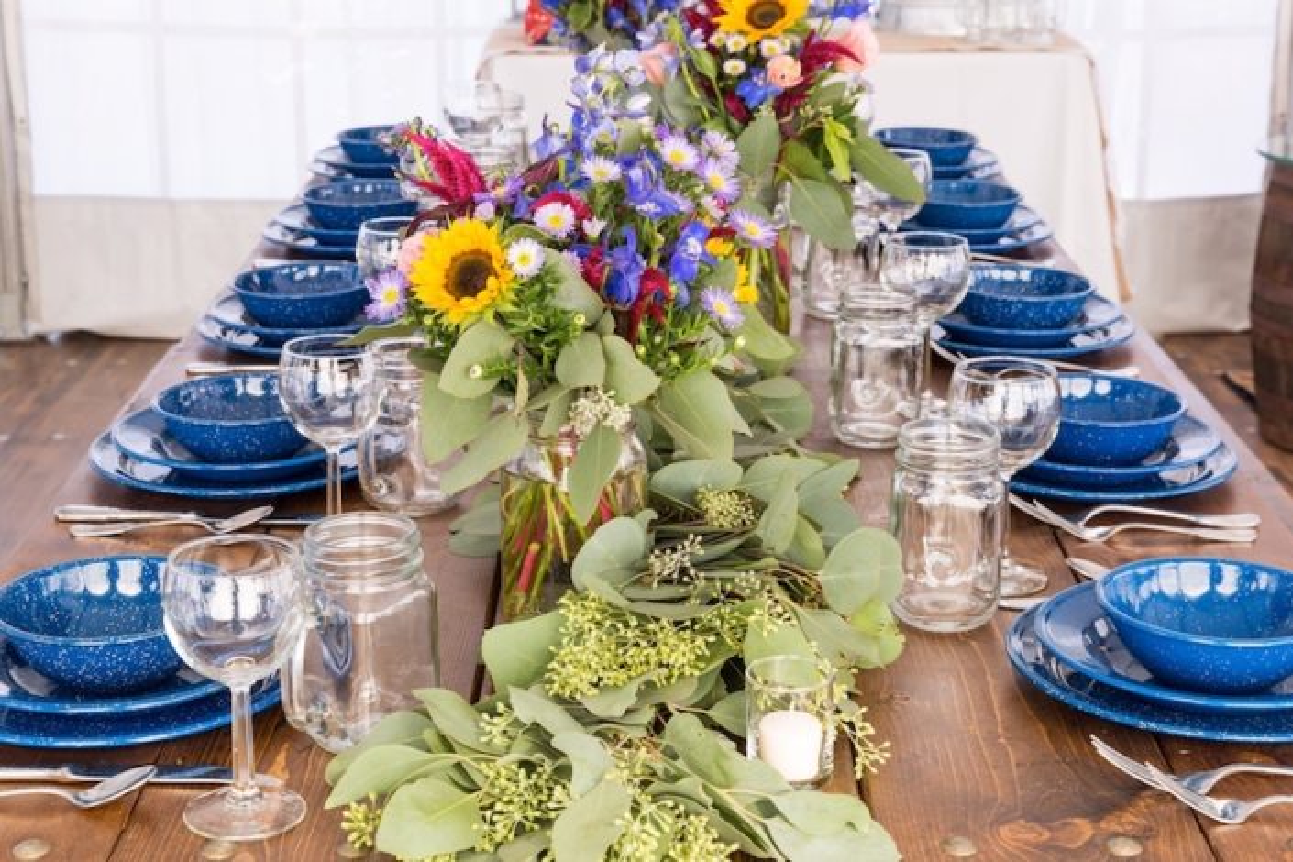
> Range to the spot at (582,235), in m?
About 2.19 m.
> What's the camera's distance to the centerpiece bouquet at (584,321), in m?
About 2.16 m.
> How far back from the lens is the spot at (848,360), in m?
About 2.79 m.
> camera to the wine glass at (235,652) distance pls
(in m)
About 2.00 m.
> Give me the range from the camera to the silver fork at (1127,525). (in m)
About 2.53 m.
